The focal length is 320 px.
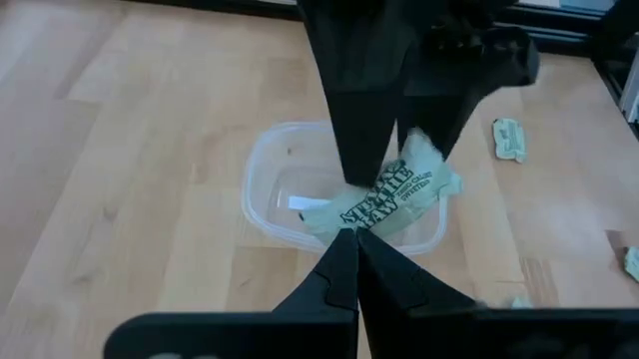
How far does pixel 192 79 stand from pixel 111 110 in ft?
0.257

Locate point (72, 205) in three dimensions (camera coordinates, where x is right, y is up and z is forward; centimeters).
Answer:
(-19.2, -1.8, 24.6)

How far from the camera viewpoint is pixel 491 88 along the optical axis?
0.153 meters

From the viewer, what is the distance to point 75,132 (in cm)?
27.8

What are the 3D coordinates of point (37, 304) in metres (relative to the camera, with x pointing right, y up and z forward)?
(-0.188, -0.080, 0.212)

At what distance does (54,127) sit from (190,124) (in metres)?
0.113

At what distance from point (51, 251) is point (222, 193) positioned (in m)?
0.124

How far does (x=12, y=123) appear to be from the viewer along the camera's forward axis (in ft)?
0.902

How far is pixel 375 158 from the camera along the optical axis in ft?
0.375

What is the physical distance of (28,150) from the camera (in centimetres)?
26.4

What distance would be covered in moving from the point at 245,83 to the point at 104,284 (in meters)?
0.214

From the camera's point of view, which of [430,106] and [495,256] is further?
[495,256]

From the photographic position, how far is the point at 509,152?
0.321 metres

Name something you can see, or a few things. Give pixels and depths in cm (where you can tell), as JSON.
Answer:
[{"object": "green-and-white Stevia sachet", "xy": [389, 191], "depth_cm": 11.5}, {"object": "clear bin", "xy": [262, 170]}]

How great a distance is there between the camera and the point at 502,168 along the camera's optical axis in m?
0.311

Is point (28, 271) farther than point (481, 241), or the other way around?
point (481, 241)

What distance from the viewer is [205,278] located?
0.232 m
